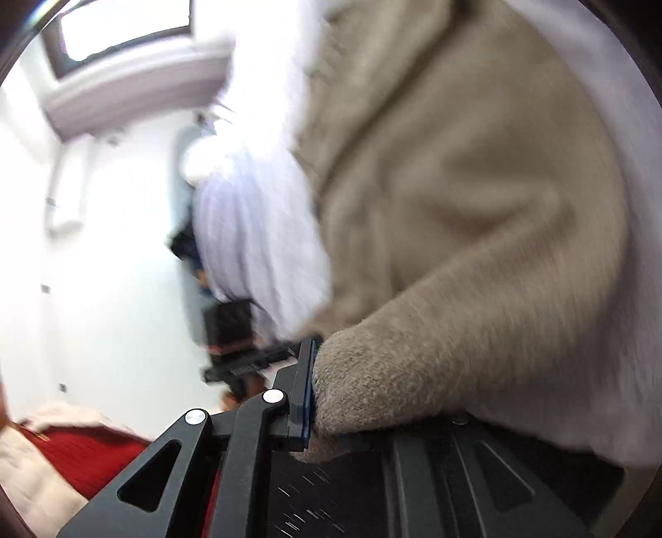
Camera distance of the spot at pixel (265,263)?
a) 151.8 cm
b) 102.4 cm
b
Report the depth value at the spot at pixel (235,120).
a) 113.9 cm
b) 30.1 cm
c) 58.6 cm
a
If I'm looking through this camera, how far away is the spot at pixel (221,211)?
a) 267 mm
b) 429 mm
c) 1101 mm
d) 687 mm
c
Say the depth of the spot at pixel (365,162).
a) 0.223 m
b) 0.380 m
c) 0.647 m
a
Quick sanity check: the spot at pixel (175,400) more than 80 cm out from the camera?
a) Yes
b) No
a
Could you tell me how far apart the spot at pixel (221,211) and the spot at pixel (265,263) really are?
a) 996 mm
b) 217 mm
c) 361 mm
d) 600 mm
c
